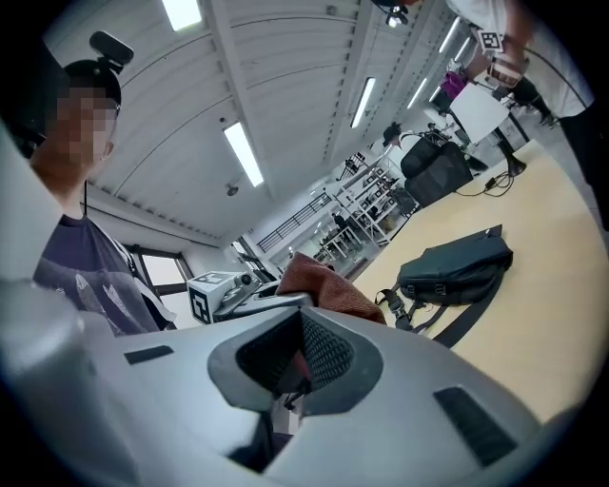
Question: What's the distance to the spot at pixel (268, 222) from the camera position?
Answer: 440 cm.

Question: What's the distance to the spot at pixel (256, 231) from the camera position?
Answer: 440 cm.

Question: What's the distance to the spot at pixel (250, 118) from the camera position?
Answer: 141 cm.

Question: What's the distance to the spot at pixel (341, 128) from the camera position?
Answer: 275 cm.

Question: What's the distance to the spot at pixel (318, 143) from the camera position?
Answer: 301 cm.

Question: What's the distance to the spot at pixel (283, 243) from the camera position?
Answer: 422 cm.

